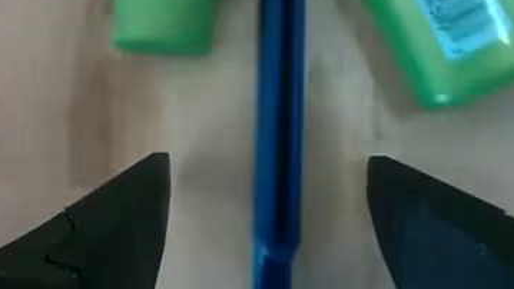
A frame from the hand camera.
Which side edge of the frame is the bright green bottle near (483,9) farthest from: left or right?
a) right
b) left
b

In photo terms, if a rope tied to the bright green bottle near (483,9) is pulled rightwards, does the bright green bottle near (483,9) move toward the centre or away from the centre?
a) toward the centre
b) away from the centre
b

